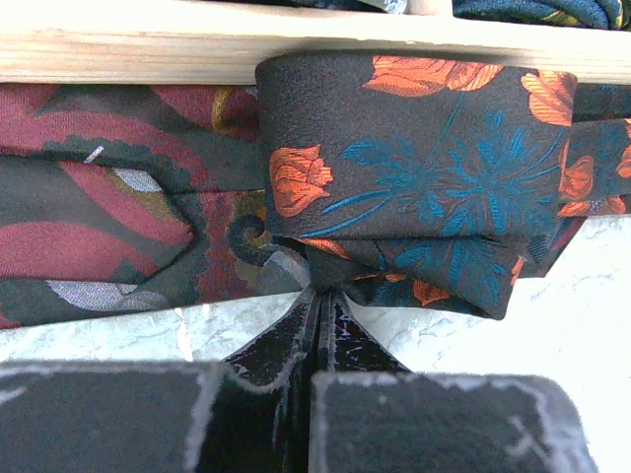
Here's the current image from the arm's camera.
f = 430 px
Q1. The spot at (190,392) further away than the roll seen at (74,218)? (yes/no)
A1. No

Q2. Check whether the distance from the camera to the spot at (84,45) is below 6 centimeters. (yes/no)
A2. No

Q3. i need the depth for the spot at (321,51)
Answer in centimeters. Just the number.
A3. 10.3

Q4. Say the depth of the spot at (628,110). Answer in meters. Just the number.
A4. 0.176

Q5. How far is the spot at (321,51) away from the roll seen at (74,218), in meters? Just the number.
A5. 0.079

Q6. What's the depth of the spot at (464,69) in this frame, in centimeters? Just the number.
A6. 9.6

